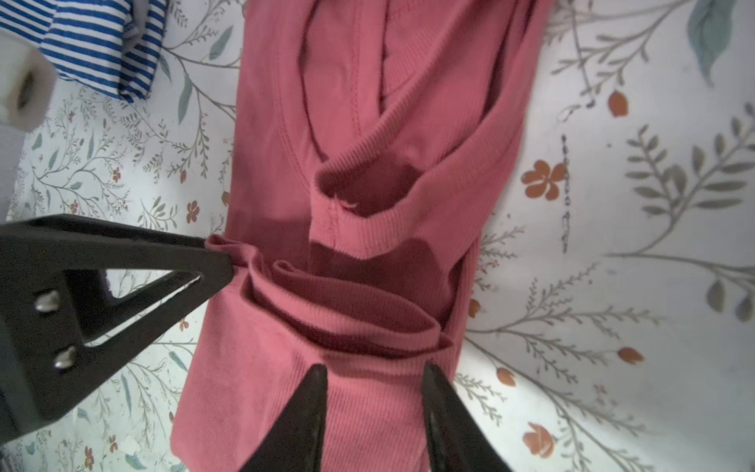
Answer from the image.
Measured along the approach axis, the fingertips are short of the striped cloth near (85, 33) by 0.214 m.
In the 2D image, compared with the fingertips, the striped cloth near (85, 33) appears higher.
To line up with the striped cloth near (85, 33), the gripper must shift left.
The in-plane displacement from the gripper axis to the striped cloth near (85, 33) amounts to 0.257 m left and 0.130 m up.
